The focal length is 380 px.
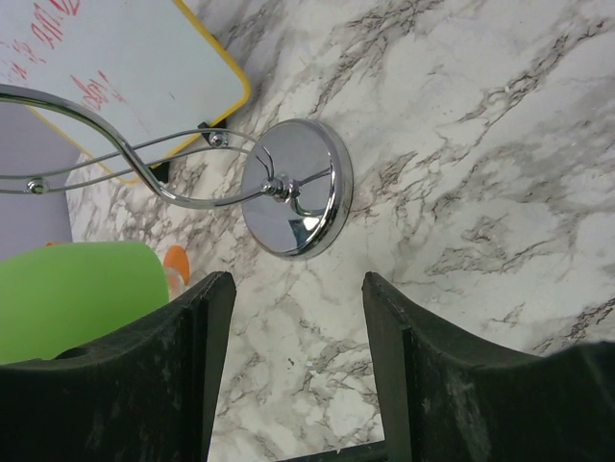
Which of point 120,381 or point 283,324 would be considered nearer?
point 120,381

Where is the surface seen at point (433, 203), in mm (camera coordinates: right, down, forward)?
(100, -24, 304)

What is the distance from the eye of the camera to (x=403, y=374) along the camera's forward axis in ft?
0.28

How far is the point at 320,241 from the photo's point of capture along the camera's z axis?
1.194 feet

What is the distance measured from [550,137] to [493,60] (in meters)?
0.07

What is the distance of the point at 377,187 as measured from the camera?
33.9 centimetres

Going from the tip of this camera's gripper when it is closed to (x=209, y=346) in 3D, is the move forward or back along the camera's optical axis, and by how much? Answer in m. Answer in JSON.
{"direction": "back", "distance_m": 0.032}

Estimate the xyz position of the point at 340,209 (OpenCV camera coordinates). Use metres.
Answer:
(0.028, -0.023, 0.351)

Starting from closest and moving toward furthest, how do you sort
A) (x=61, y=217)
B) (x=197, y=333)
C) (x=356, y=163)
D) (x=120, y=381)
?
(x=120, y=381) → (x=197, y=333) → (x=356, y=163) → (x=61, y=217)

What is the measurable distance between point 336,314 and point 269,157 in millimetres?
177

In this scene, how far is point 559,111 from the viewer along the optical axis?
24.8cm

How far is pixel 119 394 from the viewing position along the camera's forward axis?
2.49 inches

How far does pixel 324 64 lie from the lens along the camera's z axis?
38.4 centimetres

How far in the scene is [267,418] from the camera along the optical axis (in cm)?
42.9

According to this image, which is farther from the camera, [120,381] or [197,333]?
[197,333]

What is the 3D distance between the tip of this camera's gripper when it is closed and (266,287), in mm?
291

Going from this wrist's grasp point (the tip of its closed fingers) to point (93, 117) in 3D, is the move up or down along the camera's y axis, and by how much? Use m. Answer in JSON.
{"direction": "up", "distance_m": 0.090}

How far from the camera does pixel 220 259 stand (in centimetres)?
49.5

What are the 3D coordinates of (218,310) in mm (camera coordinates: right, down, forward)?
(-31, 26, 128)

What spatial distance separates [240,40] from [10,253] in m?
0.75

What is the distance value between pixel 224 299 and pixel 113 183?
0.70 m

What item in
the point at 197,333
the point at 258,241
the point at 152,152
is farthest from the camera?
the point at 152,152

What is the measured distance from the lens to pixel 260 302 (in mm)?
441

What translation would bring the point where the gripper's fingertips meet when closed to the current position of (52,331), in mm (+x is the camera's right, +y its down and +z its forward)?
(-127, 31, 42)

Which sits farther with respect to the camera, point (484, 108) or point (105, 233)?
point (105, 233)

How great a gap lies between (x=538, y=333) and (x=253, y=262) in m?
0.30

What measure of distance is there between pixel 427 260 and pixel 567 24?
0.612ft
